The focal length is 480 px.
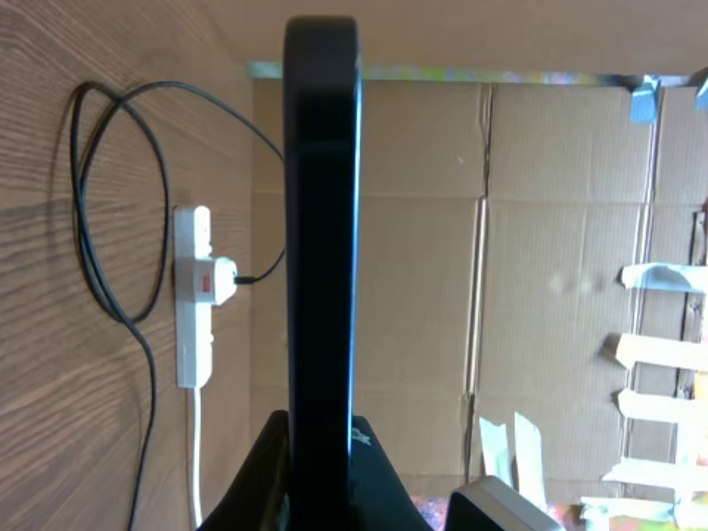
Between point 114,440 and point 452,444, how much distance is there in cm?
73.6

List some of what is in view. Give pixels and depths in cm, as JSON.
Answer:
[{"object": "dark bar", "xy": [322, 221], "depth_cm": 6.1}]

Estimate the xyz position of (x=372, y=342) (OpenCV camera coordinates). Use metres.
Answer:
(0.035, 0.151, 0.943)

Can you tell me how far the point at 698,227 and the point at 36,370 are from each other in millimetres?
1072

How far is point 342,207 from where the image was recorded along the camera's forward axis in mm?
60

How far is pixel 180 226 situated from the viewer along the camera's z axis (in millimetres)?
508

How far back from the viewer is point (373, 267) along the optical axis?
926 millimetres

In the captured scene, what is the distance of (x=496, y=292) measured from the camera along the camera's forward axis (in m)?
0.939

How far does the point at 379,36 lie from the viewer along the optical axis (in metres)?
0.708

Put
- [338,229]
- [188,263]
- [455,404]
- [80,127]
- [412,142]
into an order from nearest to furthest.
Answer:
[338,229] < [80,127] < [188,263] < [412,142] < [455,404]

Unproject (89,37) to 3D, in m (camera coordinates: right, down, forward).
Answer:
(-0.190, -0.164, 0.332)

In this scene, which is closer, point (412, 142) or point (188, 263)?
point (188, 263)

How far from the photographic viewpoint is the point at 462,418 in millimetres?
964

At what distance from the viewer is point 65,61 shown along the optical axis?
305mm

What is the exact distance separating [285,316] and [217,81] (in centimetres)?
45.6

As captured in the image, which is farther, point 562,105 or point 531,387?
point 531,387

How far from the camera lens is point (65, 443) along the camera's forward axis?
31.6cm

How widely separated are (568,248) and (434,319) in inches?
11.31
